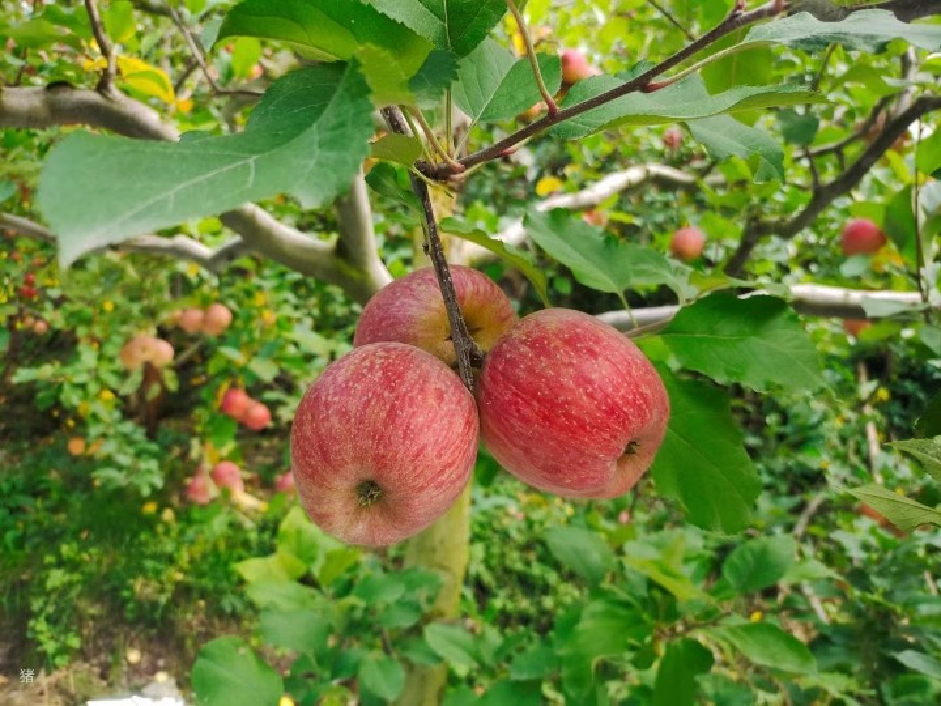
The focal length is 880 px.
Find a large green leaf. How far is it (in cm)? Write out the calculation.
Pixel: (211, 169)
Endpoints: (43, 213), (370, 117)
Apparent size = sqrt((370 - 43)^2 + (213 - 117)^2) = 341 px
Physical size ≈ 8.8 cm
Depth = focal length * physical size / apparent size = 880 * 8.8 / 341 = 22.7 cm
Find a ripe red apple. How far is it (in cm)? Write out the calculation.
Pixel: (383, 445)
Endpoints: (339, 536), (428, 353)
Apparent size = sqrt((428 - 339)^2 + (536 - 353)^2) = 203 px
Physical size ≈ 7.9 cm
Depth = focal length * physical size / apparent size = 880 * 7.9 / 203 = 34.2 cm
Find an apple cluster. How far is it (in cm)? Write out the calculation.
Pixel: (438, 425)
Endpoints: (292, 441), (658, 378)
Apparent size = sqrt((658 - 292)^2 + (441 - 378)^2) = 371 px
Physical size ≈ 15.2 cm
Depth = focal length * physical size / apparent size = 880 * 15.2 / 371 = 36.1 cm
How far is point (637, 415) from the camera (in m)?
0.37
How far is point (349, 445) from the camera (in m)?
0.33
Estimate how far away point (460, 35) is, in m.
0.30
